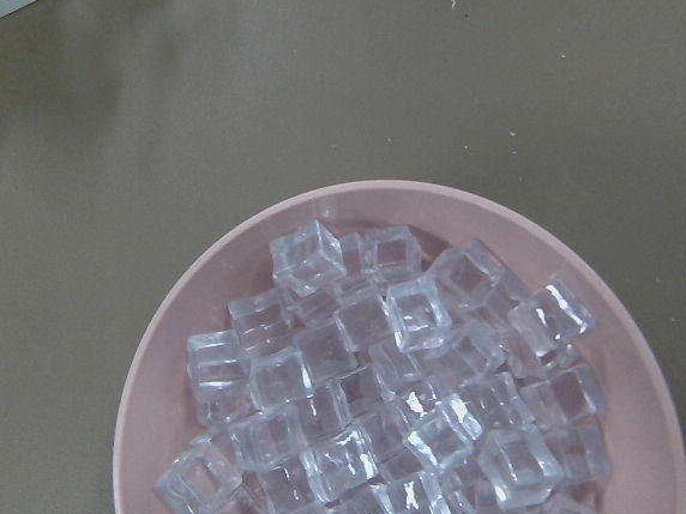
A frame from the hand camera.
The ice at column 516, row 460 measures 25 millimeters across.
